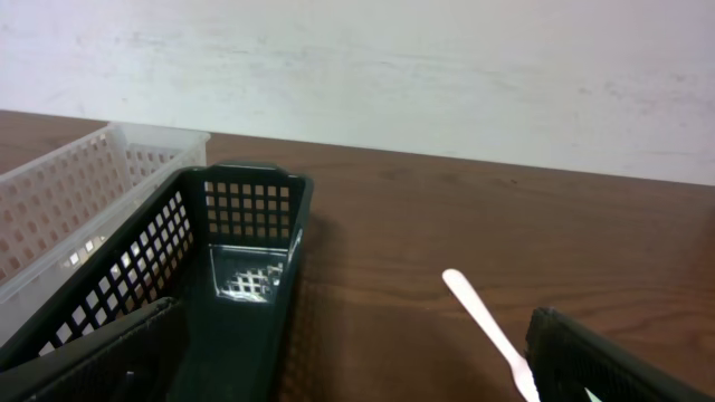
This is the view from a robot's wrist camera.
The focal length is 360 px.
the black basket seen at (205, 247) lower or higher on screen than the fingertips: higher
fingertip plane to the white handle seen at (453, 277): 22.3 centimeters
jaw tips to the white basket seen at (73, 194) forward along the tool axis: 24.7 centimeters
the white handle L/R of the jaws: right
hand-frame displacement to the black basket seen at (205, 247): left 15.7 centimeters, down 13.0 centimeters and forward 24.8 centimeters
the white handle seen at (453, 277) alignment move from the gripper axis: right 9.6 centimeters and down 14.8 centimeters
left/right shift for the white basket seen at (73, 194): left 27.6 centimeters
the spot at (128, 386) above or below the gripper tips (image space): below
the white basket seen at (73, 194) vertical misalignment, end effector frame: down 7.0 centimeters
